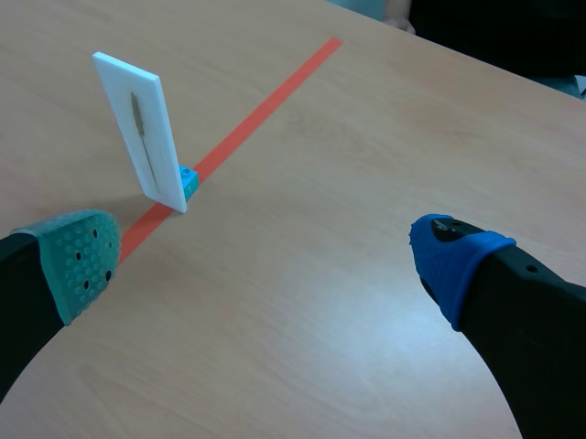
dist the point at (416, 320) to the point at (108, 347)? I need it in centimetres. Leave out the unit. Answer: 25.5
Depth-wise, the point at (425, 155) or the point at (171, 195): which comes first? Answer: point at (171, 195)
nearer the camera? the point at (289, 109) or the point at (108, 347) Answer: point at (108, 347)
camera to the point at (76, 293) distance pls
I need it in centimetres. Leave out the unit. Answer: 9.1
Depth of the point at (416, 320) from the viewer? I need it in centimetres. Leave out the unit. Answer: 31.6
